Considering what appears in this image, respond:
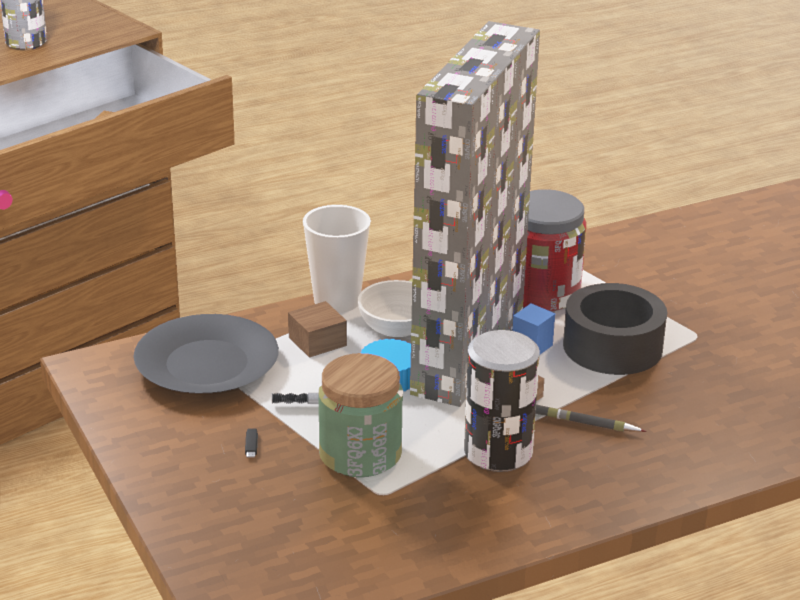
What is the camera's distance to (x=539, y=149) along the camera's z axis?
377.4 cm

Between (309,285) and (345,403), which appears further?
(309,285)

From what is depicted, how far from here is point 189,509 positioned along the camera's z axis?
4.965 ft

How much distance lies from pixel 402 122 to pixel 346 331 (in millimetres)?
2195

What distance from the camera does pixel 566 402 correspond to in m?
1.665

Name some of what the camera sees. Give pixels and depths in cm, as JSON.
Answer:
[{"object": "can", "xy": [501, 400], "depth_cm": 151.8}, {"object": "jar", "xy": [554, 249], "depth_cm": 176.5}]

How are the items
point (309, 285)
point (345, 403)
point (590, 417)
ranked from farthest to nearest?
point (309, 285)
point (590, 417)
point (345, 403)

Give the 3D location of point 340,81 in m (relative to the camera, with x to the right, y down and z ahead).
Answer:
(-0.147, -0.539, 4.082)

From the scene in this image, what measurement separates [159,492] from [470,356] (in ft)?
1.032

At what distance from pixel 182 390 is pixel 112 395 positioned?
0.253 feet

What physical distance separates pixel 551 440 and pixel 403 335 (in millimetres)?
222

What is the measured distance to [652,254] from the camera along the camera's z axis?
1928mm

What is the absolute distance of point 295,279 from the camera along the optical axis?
3.264 metres

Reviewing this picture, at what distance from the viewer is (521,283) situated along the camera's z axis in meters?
1.776

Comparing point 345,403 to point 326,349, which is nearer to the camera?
point 345,403

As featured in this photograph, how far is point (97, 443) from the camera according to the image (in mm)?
1598

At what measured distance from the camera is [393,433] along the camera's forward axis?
5.053 ft

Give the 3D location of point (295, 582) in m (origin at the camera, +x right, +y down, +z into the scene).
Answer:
(-0.090, 0.244, 1.430)
